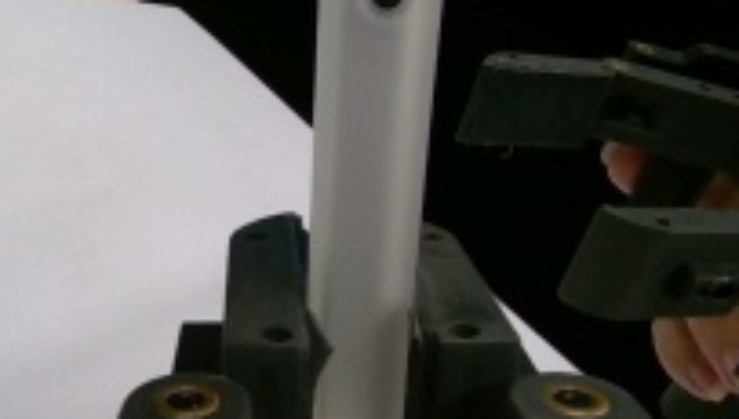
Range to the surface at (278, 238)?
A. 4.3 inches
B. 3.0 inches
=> A.
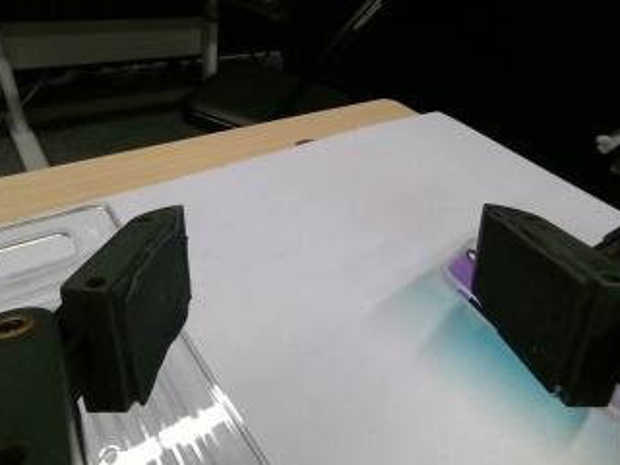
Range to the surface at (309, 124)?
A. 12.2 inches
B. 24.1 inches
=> B.
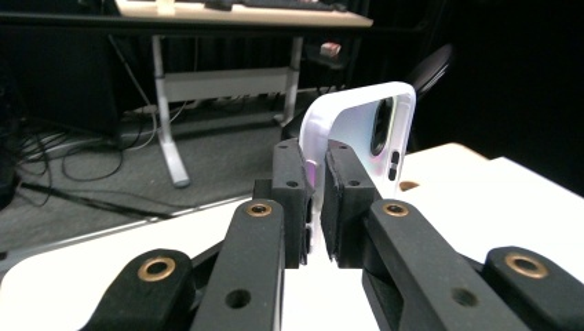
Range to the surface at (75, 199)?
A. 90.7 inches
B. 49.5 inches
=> B.
